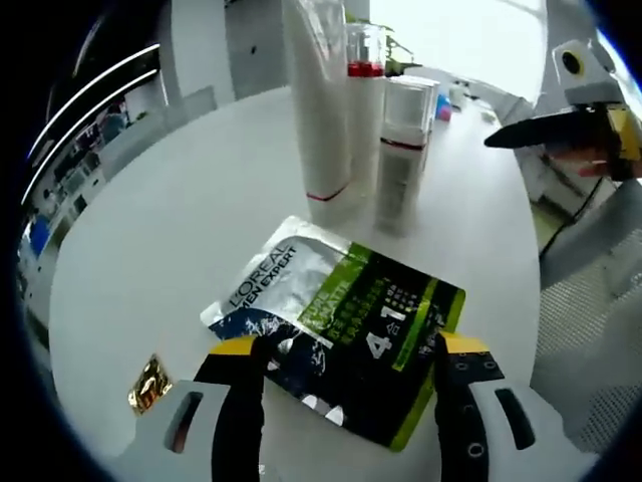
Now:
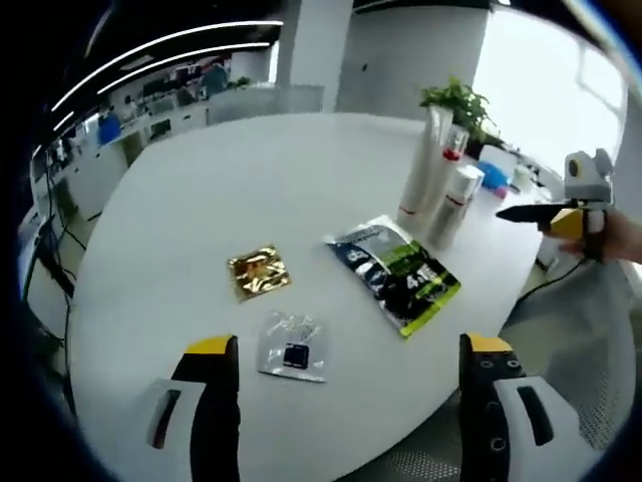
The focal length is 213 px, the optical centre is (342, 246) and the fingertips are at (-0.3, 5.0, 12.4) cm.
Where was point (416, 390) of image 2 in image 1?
out of view
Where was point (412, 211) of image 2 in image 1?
[331, 194]
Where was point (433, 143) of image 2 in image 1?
[318, 55]
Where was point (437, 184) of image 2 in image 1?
[359, 127]
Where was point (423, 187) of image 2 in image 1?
[335, 144]
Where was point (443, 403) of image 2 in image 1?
out of view
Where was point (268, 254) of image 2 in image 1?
[155, 373]
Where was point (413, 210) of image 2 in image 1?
[332, 191]
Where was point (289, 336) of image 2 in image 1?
out of view
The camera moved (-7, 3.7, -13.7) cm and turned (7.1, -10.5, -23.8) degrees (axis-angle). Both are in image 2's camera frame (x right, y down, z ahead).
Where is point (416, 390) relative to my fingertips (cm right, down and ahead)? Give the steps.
Same point in image 1: out of view, so can't triangulate
Depth ≈ 15.5 cm
Right of the camera ≈ 6.9 cm
Down from the camera ≈ 13.2 cm
From the fingertips = (right, down, depth) − fingertips = (6.9, 13.2, 15.5) − (-0.3, 5.0, 12.4) = (7.2, 8.2, 3.1) cm
Would closing now pinch that exact spot? no
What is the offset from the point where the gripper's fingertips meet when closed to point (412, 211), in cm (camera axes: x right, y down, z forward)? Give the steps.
Same point in image 1: (331, 194)
Lens distortion: too large to triangulate
Depth ≈ 29.4 cm
Right of the camera ≈ 10.2 cm
Down from the camera ≈ -5.1 cm
From the fingertips = (right, down, depth) − fingertips = (10.2, -5.1, 29.4) − (-0.3, 5.0, 12.4) = (10.5, -10.1, 17.0) cm
Would closing now pinch that exact spot? no
